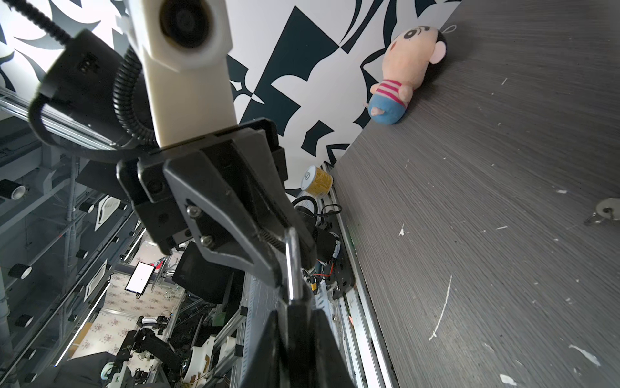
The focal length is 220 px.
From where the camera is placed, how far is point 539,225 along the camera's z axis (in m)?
0.221

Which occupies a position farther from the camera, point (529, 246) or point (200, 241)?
point (529, 246)

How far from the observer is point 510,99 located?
0.293 metres

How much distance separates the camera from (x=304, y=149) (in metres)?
0.700

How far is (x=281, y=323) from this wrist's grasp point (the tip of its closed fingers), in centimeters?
2.2

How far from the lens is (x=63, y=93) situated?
0.137m

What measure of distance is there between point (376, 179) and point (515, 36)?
280 mm

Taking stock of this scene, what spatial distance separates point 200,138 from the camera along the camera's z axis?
0.139 metres

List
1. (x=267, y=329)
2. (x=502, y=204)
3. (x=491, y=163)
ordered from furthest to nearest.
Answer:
(x=491, y=163) → (x=502, y=204) → (x=267, y=329)

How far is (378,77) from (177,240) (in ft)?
2.064

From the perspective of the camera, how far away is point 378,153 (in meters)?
0.494

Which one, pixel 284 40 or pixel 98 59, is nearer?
pixel 98 59

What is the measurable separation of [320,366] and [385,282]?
327 millimetres

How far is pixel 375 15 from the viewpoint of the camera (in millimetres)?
513

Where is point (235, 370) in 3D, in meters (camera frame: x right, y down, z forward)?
(-0.183, 0.495, 0.659)

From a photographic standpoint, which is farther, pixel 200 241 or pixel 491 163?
pixel 491 163

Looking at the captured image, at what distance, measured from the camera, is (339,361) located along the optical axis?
6.4cm

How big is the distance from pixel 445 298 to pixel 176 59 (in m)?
0.342

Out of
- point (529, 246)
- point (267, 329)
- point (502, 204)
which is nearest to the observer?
point (267, 329)

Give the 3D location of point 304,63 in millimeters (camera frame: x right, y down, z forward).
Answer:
(20, -322, 560)

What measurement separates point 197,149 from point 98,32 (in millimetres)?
630

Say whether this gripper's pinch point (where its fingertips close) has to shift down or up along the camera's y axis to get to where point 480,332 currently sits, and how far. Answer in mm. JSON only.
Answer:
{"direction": "down", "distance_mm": 83}

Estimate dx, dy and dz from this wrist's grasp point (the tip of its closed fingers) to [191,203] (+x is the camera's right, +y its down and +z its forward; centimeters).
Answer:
(-5.5, -4.7, 2.3)

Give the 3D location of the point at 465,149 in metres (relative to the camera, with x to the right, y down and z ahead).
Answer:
(0.250, -0.065, 0.320)

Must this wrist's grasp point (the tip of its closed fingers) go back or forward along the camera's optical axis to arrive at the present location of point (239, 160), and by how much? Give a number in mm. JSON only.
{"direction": "forward", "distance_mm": 35}

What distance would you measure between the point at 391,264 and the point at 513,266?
0.150 metres

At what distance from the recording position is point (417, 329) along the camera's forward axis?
28.1cm
